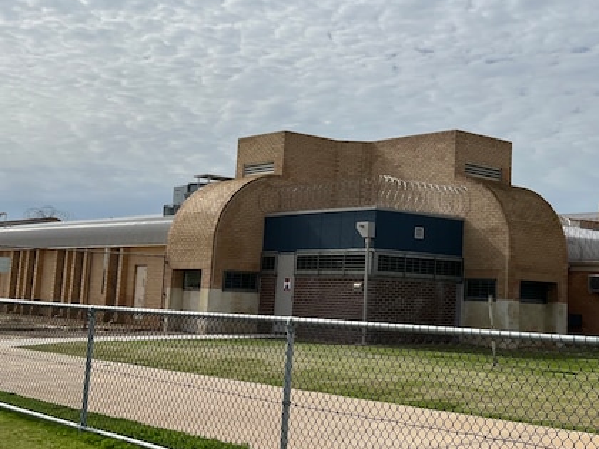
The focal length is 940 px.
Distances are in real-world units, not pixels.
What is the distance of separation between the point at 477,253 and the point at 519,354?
23.4 ft

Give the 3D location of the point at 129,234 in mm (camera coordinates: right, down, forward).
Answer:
(-7014, 379, 40407)

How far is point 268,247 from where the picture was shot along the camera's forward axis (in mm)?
34957

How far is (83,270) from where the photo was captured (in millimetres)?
42472

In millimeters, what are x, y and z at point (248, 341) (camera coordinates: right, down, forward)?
(-1291, 3069, 25321)

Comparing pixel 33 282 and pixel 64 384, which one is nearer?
pixel 64 384

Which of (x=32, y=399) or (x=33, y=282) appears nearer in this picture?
(x=32, y=399)

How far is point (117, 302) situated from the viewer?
40.9 meters

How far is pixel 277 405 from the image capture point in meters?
12.8

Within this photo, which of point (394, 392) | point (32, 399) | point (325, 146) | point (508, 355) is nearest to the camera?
point (32, 399)

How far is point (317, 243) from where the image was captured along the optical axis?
3251 centimetres

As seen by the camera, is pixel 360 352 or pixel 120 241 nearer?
pixel 360 352

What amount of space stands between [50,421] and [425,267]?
22.1 m

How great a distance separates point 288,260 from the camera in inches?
1333

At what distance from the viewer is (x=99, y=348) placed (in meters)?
21.0

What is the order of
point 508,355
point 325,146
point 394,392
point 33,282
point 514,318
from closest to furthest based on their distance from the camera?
point 394,392, point 508,355, point 514,318, point 325,146, point 33,282

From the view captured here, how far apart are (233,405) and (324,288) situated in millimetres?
19371

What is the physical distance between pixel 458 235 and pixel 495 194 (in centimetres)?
198

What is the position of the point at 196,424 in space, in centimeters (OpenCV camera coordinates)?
(-114, 224, 1098)

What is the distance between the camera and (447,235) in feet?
106

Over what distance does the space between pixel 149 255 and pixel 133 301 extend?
2.20 metres

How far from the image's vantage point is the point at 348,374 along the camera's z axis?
1751 centimetres

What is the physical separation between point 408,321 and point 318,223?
4.63 metres
